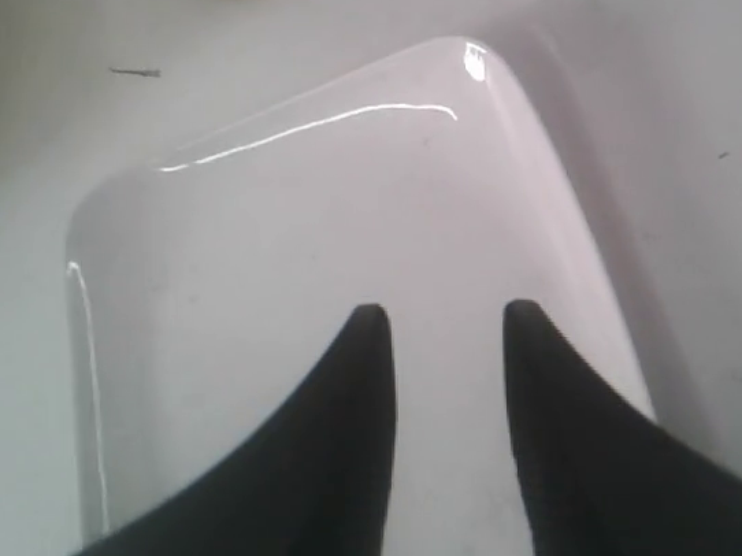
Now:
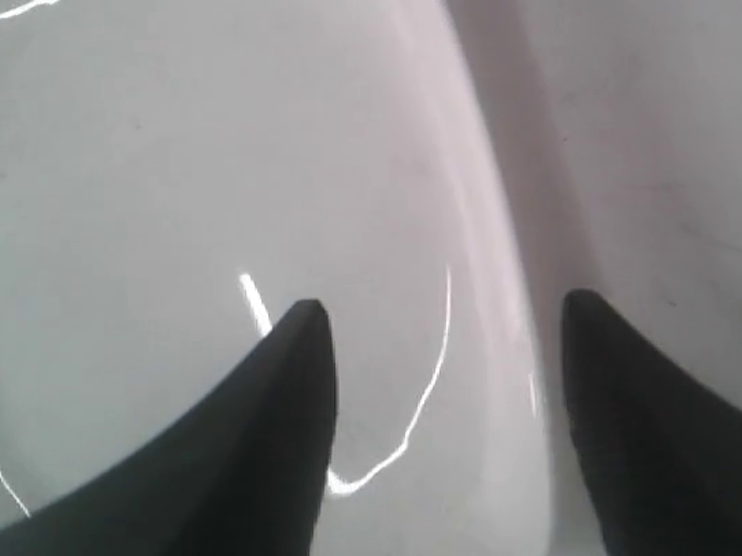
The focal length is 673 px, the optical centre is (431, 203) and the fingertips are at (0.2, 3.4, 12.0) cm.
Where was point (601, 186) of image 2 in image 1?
[681, 300]
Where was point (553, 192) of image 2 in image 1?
[645, 304]
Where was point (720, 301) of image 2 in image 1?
out of view
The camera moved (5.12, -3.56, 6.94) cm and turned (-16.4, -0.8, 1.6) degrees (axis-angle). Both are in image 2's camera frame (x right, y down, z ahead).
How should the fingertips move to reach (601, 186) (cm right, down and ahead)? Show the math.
Match in image 1: (681, 300)
Lens distortion: small
With the camera's turn undone = (681, 300) rotated by (16.4, 0.8, -1.6) degrees = (692, 99)
Parallax in x = 692 − 601 = 91 px
Pixels from centre = 692 − 431 = 261 px
Depth = (focal length × move right − pixels from centre × move ahead) / parallax = (673 × 5.12 − 261 × 6.94) / 91 = (3445.76 − 1811.34) / 91 = 1634.42 / 91 = 18.0 cm
Right of the camera = (x − centre x) × depth / focal length = (601 − 431) × 18.0 / 673 = 4.5 cm
Down from the camera = (y − centre y) × depth / focal length = (186 − 203) × 18.0 / 673 = -0.5 cm
From the fingertips = (right, down, depth) − fingertips = (4.5, -0.5, 18.0) − (0.2, 3.4, 12.0) = (4.3, -3.9, 6.0) cm
Between the fingers? no
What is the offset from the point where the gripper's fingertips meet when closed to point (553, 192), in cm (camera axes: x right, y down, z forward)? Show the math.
Match in image 1: (645, 304)
Lens distortion: small
With the camera's turn undone = (645, 304) rotated by (16.4, 0.8, -1.6) degrees = (655, 104)
Parallax in x = 655 − 553 = 102 px
Pixels from centre = 655 − 431 = 224 px
Depth = (focal length × move right − pixels from centre × move ahead) / parallax = (673 × 5.12 − 224 × 6.94) / 102 = (3445.76 − 1554.56) / 102 = 1891.2 / 102 = 18.5 cm
Right of the camera = (x − centre x) × depth / focal length = (553 − 431) × 18.5 / 673 = 3.4 cm
Down from the camera = (y − centre y) × depth / focal length = (192 − 203) × 18.5 / 673 = -0.3 cm
From the fingertips = (right, down, depth) − fingertips = (3.4, -0.3, 18.5) − (0.2, 3.4, 12.0) = (3.2, -3.7, 6.5) cm
Between the fingers? no
